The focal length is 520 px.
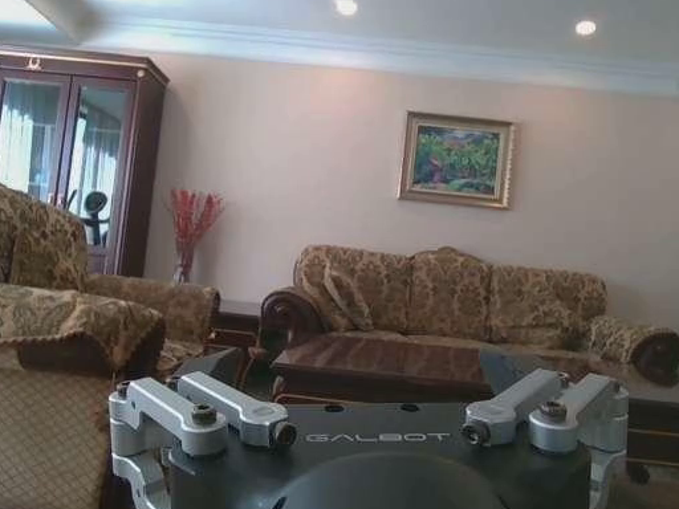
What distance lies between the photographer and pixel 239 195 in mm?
3614

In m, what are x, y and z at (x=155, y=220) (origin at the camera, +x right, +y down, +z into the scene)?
(-1.279, -0.236, 3.607)

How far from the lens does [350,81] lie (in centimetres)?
363.9

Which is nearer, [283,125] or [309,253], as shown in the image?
[309,253]

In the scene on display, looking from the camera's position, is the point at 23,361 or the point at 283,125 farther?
the point at 283,125

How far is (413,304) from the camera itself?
3285 millimetres

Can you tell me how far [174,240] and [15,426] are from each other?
2.31 metres

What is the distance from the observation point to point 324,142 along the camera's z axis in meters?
3.62

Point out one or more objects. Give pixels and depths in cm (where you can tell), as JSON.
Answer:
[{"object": "tall glass cabinet", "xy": [33, 153]}, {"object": "armchair", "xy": [15, 353], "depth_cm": 128.4}]

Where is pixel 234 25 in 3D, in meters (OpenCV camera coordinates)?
(-0.744, -1.611, 3.609)

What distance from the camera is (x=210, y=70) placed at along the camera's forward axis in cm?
364.5

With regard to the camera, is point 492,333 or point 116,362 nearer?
point 116,362

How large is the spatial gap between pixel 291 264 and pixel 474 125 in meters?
1.59

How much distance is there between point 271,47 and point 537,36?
1.80 m

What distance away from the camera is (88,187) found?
3273 mm

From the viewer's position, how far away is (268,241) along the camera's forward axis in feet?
11.82

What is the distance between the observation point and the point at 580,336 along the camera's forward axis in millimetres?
3105

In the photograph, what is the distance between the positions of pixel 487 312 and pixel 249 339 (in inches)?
58.39
